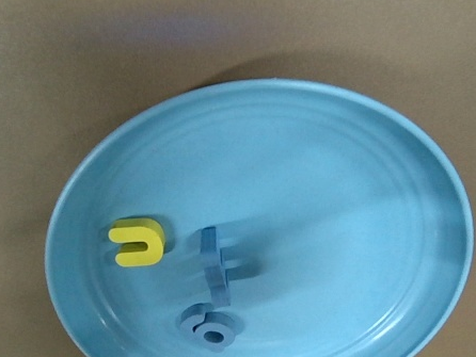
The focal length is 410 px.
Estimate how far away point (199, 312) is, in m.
0.227
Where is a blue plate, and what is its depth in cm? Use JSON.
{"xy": [364, 273], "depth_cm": 21.9}
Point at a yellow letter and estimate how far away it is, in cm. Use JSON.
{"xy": [139, 242], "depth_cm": 20.0}
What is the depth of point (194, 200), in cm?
19.3
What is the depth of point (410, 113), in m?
0.178
